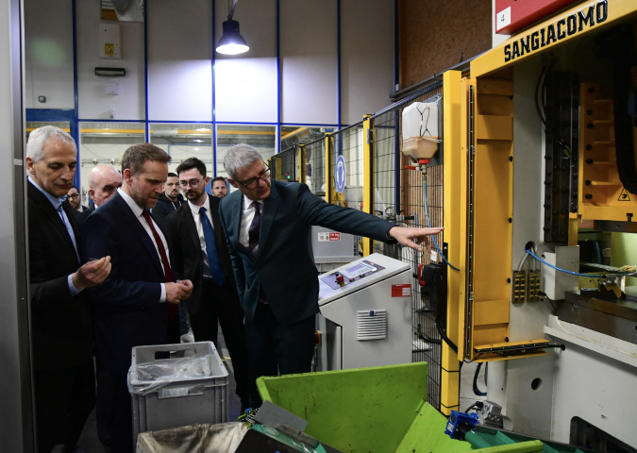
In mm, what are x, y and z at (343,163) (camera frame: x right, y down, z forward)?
(229, -564, 4188)

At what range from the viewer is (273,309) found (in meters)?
2.37

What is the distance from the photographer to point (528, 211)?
224cm

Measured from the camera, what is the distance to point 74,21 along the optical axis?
749 cm

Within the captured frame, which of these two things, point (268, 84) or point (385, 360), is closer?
point (385, 360)

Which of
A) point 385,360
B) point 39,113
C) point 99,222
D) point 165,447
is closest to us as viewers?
point 165,447

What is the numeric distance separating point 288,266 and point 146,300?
70cm

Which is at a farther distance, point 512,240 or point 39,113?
point 39,113

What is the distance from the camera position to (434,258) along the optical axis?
94.9 inches

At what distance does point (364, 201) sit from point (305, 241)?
1006 mm

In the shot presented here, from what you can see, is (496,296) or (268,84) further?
(268,84)

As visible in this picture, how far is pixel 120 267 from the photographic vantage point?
206 cm

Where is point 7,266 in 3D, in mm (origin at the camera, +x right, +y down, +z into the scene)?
(-1001, 129, 1496)

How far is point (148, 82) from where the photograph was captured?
25.4 ft

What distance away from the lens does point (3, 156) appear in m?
1.48

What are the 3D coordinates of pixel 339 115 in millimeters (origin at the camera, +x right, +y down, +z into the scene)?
(374, -2000, 8398)

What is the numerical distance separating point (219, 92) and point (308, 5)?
2232 mm

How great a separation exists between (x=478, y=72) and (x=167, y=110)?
6740mm

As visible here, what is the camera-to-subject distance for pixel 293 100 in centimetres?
827

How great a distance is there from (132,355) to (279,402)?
62 centimetres

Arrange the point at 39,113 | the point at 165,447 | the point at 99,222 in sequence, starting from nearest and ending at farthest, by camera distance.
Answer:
the point at 165,447 → the point at 99,222 → the point at 39,113

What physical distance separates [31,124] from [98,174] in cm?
544

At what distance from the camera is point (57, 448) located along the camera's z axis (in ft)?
6.04
